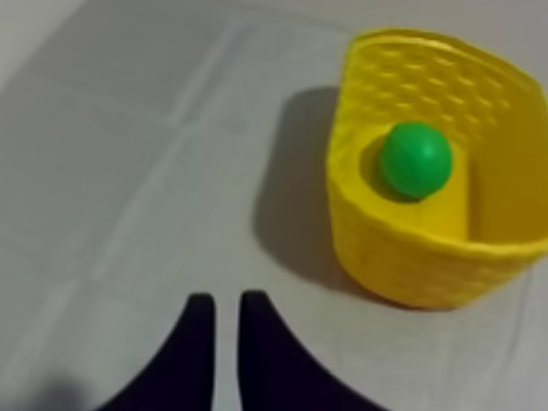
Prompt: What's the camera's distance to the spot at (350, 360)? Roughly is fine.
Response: 39 centimetres

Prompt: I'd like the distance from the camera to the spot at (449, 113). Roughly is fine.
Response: 51 centimetres

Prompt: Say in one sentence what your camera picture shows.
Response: A yellow basket with a round green object inside it stands on a pale, creased surface, with dark gripper fingers at the bottom of the view.

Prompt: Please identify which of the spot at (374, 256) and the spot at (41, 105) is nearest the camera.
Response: the spot at (374, 256)

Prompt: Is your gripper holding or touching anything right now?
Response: No, nothing appears to be held or touched by the gripper.

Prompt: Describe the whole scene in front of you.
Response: A pale grey-white surface with visible creases fills most of the view, and a yellow basket sits on it at the upper right with a round green object inside. The basket casts a shadow to its left. The two dark fingers of the gripper reach in from the bottom edge, and the image is somewhat blurry.

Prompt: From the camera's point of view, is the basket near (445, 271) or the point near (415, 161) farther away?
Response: the point near (415, 161)

